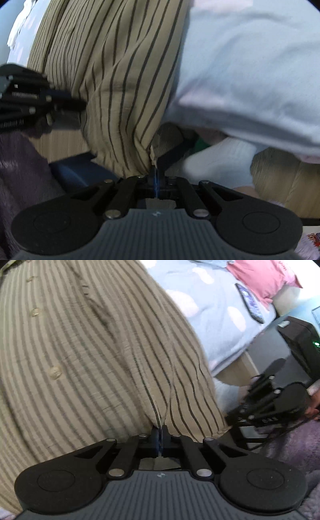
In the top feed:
How far is the shirt near [119, 84] from where the picture was taken? Roughly is fine.
It's 15cm away.
Which one is more distant from the lens: the point at [88, 169] or the point at [63, 51]?
I'd go with the point at [88, 169].
The point at [205, 195] — depth? Roughly is fine.
Roughly 7cm from the viewpoint.
Between the point at [121, 186] and the point at [92, 98], which is further from where the shot was taken?
The point at [92, 98] is deeper.
Ranking the point at [166, 183] and the point at [99, 15] by distance from the camera, which comes out farther?
The point at [99, 15] sits farther back.
